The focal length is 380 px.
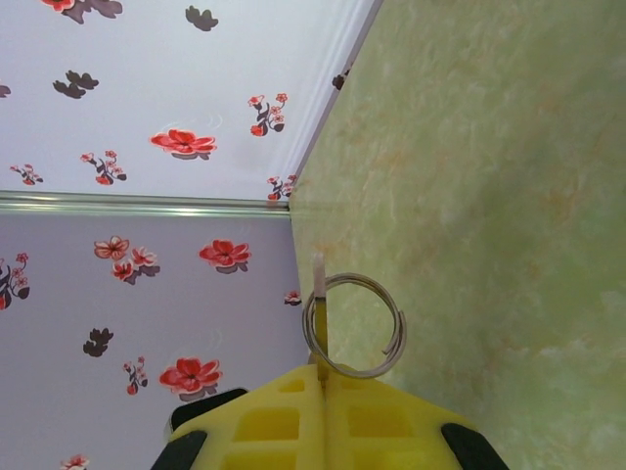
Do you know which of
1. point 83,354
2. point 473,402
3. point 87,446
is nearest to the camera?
point 473,402

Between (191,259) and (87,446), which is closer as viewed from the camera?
(87,446)

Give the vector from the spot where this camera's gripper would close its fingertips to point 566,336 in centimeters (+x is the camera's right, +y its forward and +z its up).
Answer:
(16.6, 15.9, -3.1)

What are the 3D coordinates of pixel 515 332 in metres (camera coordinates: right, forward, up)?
(0.153, 0.290, -0.074)

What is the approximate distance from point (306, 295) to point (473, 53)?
54.2 cm

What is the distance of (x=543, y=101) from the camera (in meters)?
0.270

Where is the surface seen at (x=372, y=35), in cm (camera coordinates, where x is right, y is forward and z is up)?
(7.7, 51.3, 27.1)

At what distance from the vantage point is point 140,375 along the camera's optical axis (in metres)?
0.733

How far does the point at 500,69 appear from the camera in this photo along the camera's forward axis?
306 mm

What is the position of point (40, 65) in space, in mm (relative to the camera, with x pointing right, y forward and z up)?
(-398, 545, 247)

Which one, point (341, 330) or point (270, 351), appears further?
point (270, 351)

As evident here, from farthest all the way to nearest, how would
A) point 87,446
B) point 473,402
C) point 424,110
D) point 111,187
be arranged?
point 111,187
point 87,446
point 424,110
point 473,402

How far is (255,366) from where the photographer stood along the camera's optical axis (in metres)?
0.805

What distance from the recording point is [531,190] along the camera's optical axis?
27.9cm

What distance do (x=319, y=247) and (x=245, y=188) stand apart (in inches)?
11.58

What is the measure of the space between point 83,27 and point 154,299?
0.510 meters

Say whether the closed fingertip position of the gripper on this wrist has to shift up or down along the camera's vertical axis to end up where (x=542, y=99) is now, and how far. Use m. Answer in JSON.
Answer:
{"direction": "up", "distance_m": 0.134}

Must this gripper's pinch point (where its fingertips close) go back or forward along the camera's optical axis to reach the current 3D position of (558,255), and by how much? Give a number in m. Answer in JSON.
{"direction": "forward", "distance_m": 0.165}

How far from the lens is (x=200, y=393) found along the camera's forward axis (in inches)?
29.57

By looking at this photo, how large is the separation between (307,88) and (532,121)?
0.441 meters

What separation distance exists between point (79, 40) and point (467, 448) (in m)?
0.653

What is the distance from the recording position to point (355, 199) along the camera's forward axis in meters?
0.559

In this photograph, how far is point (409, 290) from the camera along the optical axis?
0.425 m

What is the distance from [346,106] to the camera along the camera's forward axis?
58.8 cm

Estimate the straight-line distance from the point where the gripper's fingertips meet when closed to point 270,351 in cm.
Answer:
77.2

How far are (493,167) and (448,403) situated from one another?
0.223 meters

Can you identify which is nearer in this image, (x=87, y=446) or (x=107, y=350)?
(x=87, y=446)
